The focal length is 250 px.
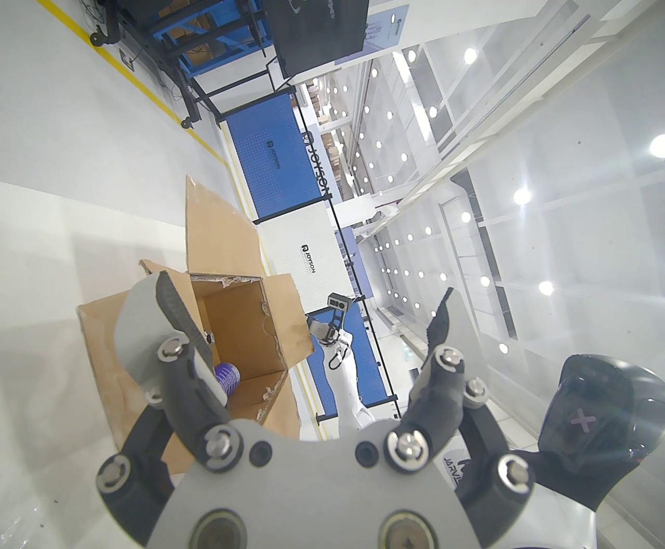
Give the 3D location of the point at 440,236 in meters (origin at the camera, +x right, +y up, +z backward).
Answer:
(2.880, 0.999, -5.778)

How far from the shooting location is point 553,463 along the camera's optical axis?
1.375ft

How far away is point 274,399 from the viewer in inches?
16.92

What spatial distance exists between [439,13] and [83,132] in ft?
11.428

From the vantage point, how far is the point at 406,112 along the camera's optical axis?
16.322ft

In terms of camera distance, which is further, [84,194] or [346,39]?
[346,39]

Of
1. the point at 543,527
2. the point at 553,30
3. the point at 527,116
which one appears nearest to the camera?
the point at 543,527

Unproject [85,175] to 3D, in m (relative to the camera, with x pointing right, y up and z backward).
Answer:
(-1.053, 0.467, -1.061)

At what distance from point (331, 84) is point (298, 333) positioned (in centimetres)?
645.6

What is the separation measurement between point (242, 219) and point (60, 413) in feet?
1.200

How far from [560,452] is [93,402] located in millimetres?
756

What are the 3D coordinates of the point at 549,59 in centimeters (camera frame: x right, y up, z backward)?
(289.5, 274.2, -272.7)

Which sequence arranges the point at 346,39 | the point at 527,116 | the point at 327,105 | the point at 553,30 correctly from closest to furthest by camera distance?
the point at 346,39, the point at 553,30, the point at 527,116, the point at 327,105

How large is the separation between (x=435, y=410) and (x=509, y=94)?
16.751ft

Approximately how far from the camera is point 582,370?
1.431ft

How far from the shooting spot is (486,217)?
15.419 ft

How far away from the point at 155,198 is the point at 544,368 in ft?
19.952

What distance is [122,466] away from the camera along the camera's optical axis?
62 mm

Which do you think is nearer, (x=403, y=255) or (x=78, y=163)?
(x=78, y=163)

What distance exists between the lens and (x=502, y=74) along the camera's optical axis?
3.360 m

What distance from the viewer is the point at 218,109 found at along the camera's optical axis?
3.128m

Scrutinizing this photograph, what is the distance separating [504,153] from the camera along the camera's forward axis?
407.2 cm

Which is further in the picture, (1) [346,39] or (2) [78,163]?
(1) [346,39]
